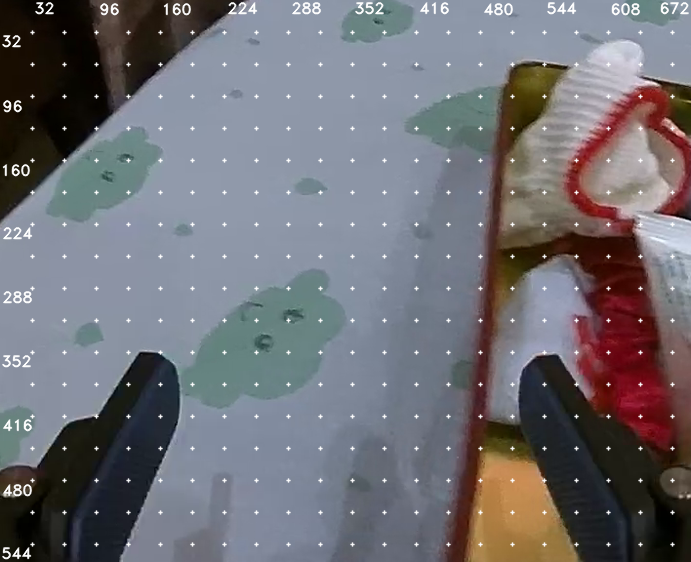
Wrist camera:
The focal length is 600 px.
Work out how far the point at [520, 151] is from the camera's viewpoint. ~21.3 cm.
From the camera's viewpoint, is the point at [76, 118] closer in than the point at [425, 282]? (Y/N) N.
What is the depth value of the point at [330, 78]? ~31.5 cm.
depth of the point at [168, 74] ~32.4 cm.
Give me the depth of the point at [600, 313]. ~19.1 cm.
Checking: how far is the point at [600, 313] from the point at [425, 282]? ~6.7 cm.
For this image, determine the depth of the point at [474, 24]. ~35.2 cm.
